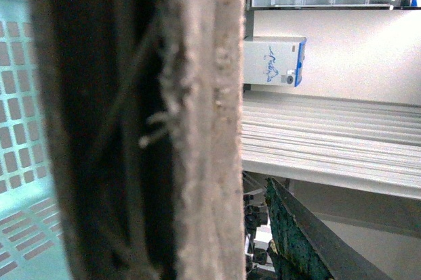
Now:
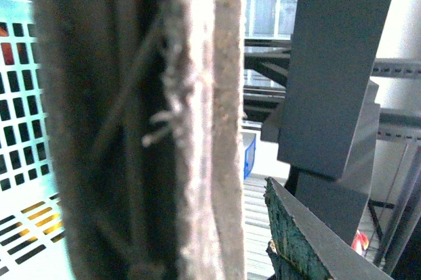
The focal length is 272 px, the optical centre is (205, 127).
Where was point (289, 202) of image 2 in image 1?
moved
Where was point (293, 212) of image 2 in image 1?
moved
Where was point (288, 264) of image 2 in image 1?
on the gripper
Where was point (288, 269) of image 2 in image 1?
on the gripper
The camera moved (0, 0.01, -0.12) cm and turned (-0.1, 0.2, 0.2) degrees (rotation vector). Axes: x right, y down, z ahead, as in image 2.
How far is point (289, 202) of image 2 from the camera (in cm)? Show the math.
Same point in image 1: it moved, so can't triangulate
Depth by eye ≈ 8.2 cm
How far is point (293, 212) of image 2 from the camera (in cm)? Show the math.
Same point in image 1: it moved, so can't triangulate
Depth by eye ≈ 7.8 cm
